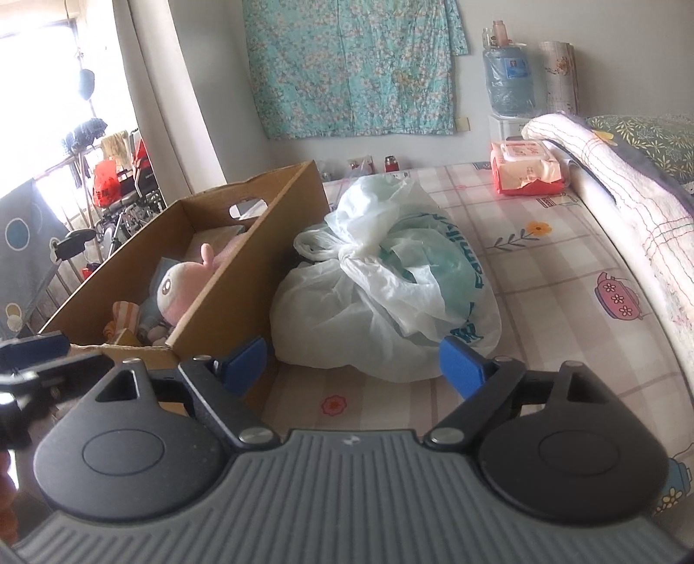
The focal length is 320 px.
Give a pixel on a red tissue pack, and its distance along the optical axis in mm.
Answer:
(527, 172), 447 mm

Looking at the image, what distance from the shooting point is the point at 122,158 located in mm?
2185

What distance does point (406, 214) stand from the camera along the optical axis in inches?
12.32

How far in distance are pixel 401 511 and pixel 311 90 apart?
6.828ft

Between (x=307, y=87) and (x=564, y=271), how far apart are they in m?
1.90

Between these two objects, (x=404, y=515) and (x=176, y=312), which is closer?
(x=404, y=515)

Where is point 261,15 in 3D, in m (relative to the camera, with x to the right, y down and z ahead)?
(-0.566, -1.575, 1.526)

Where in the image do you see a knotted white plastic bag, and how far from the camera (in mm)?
[386, 295], 238 mm

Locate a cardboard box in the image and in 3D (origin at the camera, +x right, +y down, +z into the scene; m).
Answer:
(243, 286), at (-0.091, 0.016, 0.261)

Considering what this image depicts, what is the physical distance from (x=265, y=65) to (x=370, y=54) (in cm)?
65.7

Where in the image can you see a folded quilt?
(625, 174)

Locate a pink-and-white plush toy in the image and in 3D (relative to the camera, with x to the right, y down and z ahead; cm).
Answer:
(180, 289), at (-20.3, 2.5, 34.7)

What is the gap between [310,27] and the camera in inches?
61.24

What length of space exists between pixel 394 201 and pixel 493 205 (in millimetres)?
245

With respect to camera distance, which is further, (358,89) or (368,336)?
(358,89)

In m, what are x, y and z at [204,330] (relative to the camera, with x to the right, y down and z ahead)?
(-0.099, 0.042, 0.199)

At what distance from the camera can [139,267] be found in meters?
0.43

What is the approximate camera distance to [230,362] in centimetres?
10.2

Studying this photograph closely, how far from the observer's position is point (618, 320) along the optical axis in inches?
8.92

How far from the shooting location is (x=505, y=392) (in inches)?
2.73

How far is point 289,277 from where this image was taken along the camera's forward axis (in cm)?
29.0

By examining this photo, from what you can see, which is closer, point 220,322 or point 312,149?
point 220,322

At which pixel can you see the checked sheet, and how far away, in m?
(564, 269), 0.308 m
